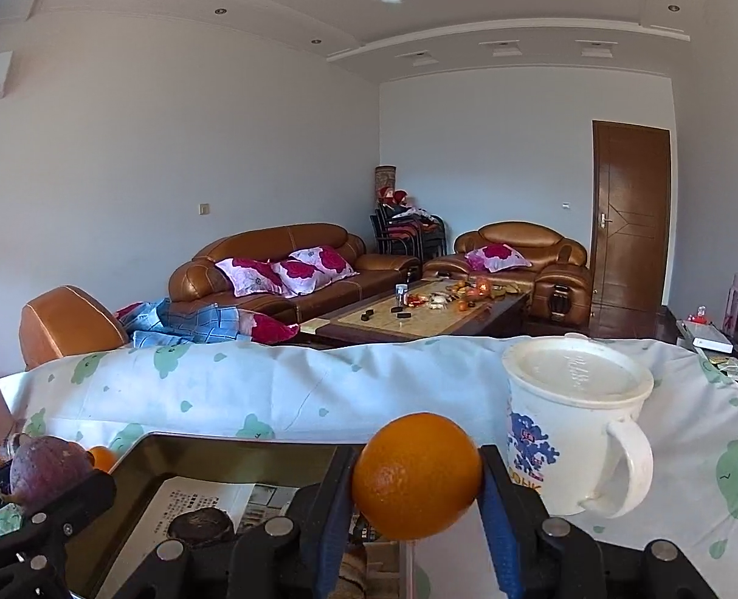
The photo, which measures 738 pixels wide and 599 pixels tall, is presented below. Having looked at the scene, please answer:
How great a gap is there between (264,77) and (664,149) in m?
4.163

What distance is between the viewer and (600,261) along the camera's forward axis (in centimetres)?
357.0

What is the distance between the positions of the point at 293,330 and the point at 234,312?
29.0 centimetres

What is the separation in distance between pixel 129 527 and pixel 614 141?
15.034 ft

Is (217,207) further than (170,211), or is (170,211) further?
(217,207)

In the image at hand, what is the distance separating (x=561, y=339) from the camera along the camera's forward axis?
23.9 cm

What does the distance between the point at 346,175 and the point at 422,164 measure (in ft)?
3.186

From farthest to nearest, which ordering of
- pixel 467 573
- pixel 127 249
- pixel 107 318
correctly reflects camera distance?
1. pixel 127 249
2. pixel 107 318
3. pixel 467 573

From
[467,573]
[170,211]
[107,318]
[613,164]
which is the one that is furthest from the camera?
[613,164]

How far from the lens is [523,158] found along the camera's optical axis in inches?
149.18

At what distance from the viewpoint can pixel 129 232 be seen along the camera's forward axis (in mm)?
2252

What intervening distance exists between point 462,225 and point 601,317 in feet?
6.265

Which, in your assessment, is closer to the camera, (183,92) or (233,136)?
(183,92)

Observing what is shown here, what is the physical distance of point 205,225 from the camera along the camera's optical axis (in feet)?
9.181

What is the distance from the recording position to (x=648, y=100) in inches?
112.33

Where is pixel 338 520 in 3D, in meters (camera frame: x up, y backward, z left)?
(-0.053, -0.079, 0.009)

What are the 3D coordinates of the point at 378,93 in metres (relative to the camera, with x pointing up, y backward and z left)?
(2.810, -4.528, -0.047)

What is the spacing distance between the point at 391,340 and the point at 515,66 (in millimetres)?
3981

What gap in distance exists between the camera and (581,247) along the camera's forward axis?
3342 millimetres

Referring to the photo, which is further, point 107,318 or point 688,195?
point 688,195

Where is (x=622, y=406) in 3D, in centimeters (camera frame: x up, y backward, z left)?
(-5.3, -15.8, -13.3)

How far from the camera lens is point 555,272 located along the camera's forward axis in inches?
118.54

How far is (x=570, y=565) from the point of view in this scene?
5.0 cm
